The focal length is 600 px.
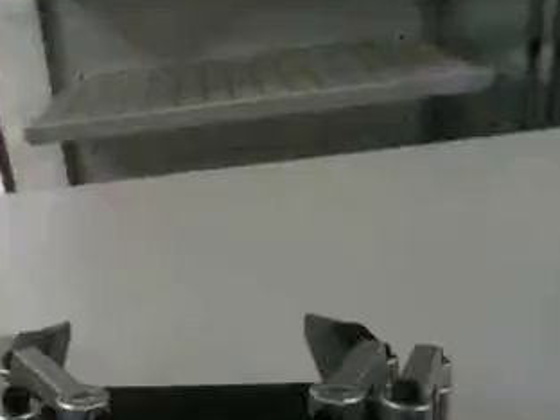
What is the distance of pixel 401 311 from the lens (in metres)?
0.38

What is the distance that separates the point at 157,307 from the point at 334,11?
3.980 feet

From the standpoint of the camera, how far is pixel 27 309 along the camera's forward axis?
397 mm

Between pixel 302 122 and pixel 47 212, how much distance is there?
3.363ft

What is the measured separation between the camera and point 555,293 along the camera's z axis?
387 mm

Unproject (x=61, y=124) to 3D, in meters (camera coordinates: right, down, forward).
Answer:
(-0.426, -0.167, 1.111)

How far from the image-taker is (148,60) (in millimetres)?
1452

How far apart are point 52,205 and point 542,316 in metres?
0.43

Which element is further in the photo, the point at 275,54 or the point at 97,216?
the point at 275,54

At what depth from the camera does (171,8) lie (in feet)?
4.62

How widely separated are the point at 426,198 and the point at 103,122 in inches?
30.38

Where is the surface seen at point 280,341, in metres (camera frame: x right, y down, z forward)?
(-0.001, 0.077, 0.353)

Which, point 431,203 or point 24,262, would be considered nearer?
point 24,262

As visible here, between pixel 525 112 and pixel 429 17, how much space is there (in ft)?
1.49

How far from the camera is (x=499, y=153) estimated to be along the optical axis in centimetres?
60.8

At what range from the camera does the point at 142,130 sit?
1.14 m

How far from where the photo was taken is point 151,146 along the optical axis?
4.935 feet

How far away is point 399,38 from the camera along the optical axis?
1.49 metres

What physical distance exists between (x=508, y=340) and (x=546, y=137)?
35.7cm

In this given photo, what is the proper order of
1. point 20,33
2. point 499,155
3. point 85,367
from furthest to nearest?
point 20,33 → point 499,155 → point 85,367

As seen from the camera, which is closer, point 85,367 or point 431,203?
point 85,367

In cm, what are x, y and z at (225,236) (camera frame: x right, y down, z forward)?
(-4.6, 2.1, 48.3)

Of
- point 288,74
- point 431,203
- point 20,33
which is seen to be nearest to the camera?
point 431,203
